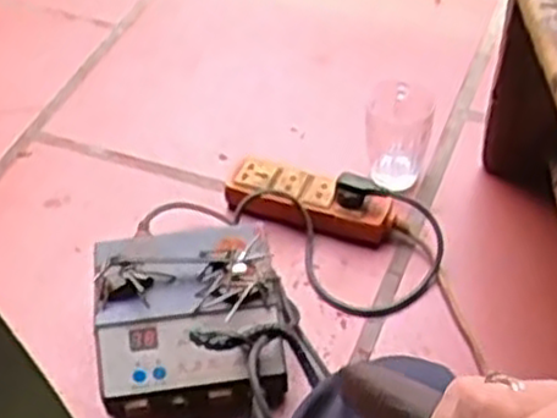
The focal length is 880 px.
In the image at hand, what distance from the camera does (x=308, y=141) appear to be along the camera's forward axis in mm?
1111

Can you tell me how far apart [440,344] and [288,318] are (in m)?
0.159

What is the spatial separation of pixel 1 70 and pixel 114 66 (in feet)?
0.473

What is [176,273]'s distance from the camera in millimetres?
846

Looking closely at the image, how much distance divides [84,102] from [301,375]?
0.505m

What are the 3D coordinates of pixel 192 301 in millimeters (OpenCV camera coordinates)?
(-82, 88, 832)

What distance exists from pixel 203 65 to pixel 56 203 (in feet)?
0.894

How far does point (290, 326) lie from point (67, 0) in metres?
0.693

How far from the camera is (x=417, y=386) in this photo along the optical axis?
0.350 m

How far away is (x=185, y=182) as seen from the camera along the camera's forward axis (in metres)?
1.035

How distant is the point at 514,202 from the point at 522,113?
0.121 m

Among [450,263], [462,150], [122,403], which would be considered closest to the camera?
[122,403]

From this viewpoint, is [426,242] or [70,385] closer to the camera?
[70,385]

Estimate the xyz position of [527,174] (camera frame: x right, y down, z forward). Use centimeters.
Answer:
(28.8, -4.0, 101.8)

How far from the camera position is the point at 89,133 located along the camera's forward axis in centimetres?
109.8

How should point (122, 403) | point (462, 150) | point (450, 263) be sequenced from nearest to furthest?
point (122, 403), point (450, 263), point (462, 150)

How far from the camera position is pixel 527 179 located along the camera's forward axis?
40.24 inches

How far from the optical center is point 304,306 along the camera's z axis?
91.3cm

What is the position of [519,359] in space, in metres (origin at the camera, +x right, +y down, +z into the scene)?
(0.239, 0.150, 0.868)

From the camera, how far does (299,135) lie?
3.631ft

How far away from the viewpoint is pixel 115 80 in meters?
1.165

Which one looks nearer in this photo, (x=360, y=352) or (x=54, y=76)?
(x=360, y=352)
